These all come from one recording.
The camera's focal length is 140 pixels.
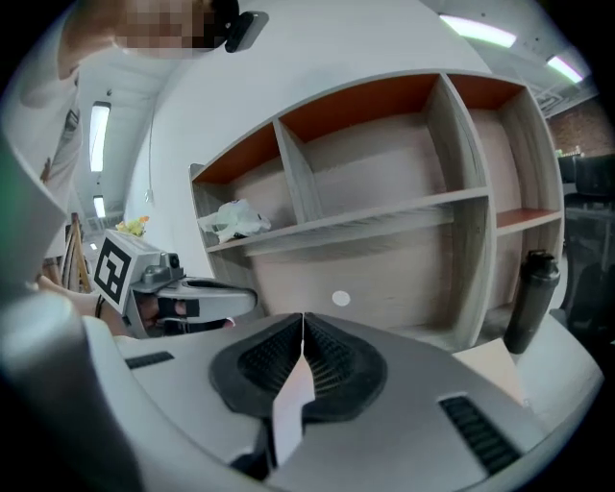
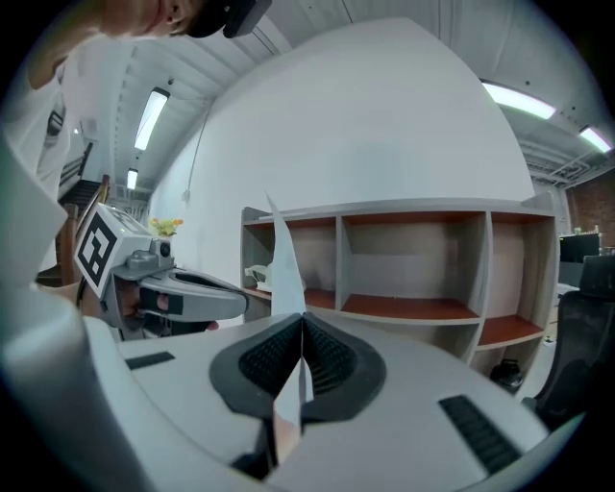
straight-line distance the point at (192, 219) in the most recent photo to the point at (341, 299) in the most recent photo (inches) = 47.6
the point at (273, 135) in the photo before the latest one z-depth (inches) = 10.6
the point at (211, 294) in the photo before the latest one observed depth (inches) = 5.2
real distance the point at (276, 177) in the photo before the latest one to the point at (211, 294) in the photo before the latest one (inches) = 13.8
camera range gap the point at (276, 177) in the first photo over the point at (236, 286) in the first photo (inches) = 8.6
